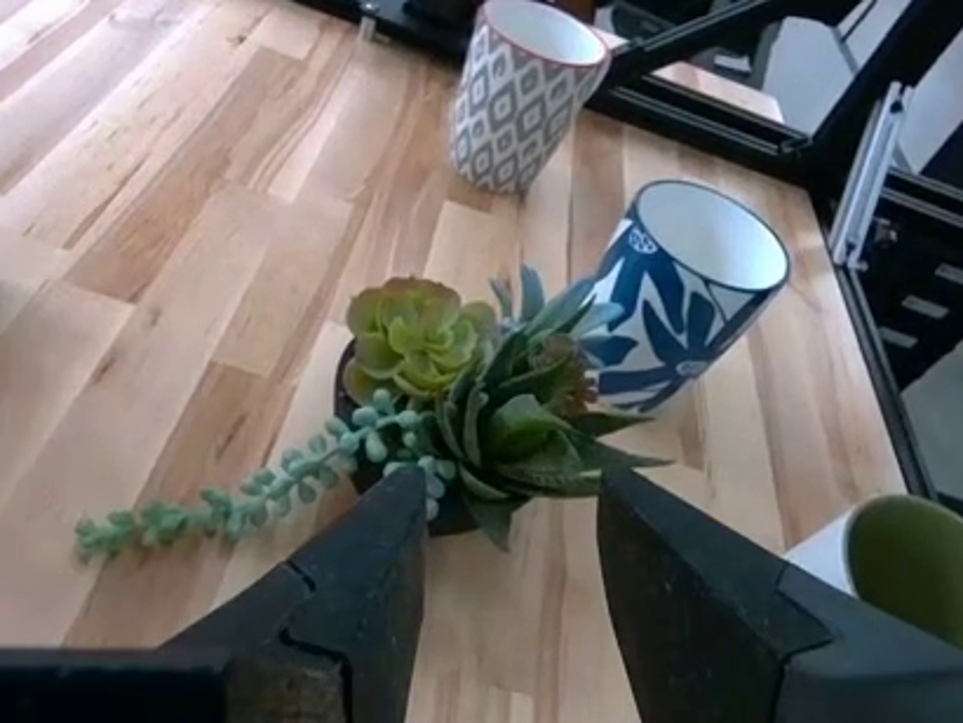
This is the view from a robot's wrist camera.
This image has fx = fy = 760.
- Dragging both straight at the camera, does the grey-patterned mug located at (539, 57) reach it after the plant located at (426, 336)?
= yes
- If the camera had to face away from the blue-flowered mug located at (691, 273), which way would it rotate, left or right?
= left
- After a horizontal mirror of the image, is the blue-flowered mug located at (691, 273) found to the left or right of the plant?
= left
